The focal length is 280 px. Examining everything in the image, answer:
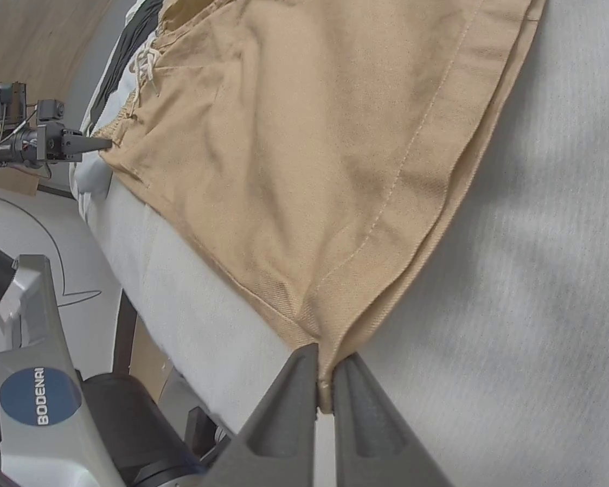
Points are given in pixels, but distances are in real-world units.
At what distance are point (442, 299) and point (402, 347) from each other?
0.090ft

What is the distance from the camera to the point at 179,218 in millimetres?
227

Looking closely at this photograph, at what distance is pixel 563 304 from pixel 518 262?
0.02 metres

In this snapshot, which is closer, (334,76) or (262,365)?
(334,76)

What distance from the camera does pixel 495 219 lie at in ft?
0.31

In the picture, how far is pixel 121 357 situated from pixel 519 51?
5.308 feet

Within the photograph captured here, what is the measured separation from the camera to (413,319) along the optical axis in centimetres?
11.4

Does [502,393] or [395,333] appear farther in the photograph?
[395,333]

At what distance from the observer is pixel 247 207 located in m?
0.18

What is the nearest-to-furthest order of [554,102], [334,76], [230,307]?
1. [554,102]
2. [334,76]
3. [230,307]

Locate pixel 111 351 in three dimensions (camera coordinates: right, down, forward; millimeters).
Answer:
(-914, 538, 1178)

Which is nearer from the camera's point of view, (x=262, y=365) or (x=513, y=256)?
(x=513, y=256)

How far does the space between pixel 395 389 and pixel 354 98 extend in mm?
142

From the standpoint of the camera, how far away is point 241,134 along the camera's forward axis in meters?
0.19

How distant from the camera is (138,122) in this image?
1.030ft

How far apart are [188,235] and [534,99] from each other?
235 millimetres

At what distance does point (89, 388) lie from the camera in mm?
283

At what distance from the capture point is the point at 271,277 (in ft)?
0.50

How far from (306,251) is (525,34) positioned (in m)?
0.14

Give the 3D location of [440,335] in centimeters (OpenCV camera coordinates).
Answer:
(5.4, 3.9, 10.6)

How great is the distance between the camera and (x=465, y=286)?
10.1 centimetres

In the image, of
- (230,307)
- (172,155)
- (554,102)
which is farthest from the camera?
(172,155)

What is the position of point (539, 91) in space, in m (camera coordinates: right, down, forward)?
(0.097, -0.059, 0.081)
